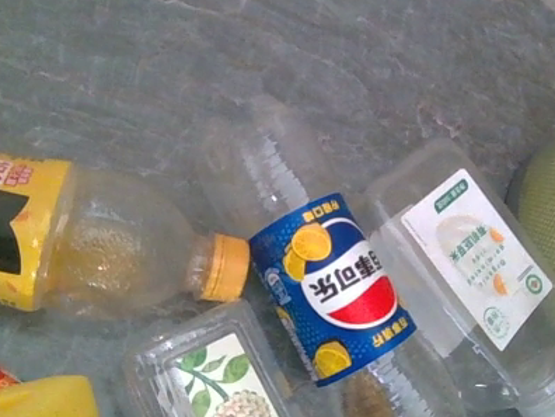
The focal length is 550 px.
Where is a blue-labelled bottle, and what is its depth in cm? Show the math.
Position in the image: (268, 177)
Opposite edges: (297, 349), (395, 294)
Apparent size = sqrt((395 - 297)^2 + (349 - 294)^2) = 112 px
True size ≈ 5.2 cm
Depth = focal length * true size / apparent size = 550 * 5.2 / 112 = 25.5 cm
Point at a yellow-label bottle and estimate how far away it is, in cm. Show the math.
Position in the image: (21, 233)
Opposite edges: (62, 309), (86, 169)
Apparent size = sqrt((86 - 62)^2 + (309 - 169)^2) = 142 px
True size ≈ 5.6 cm
Depth = focal length * true size / apparent size = 550 * 5.6 / 142 = 21.7 cm
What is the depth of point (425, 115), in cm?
40.1
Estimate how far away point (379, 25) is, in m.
0.416
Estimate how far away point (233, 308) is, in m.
0.232
